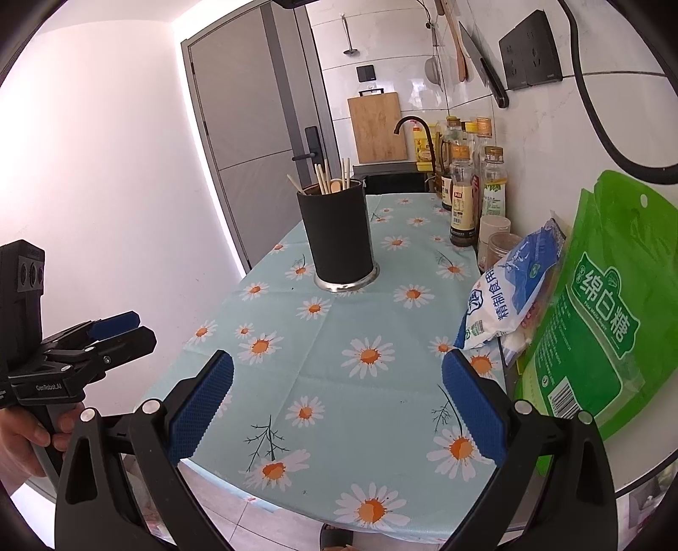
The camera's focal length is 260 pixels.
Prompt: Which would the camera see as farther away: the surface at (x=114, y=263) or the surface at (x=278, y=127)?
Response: The surface at (x=278, y=127)

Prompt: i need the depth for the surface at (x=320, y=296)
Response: About 16.8 inches

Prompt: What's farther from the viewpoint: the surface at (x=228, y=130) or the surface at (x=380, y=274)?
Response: The surface at (x=228, y=130)

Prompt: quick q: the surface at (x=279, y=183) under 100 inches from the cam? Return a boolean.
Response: True

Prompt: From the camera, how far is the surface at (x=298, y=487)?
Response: About 7.1 inches

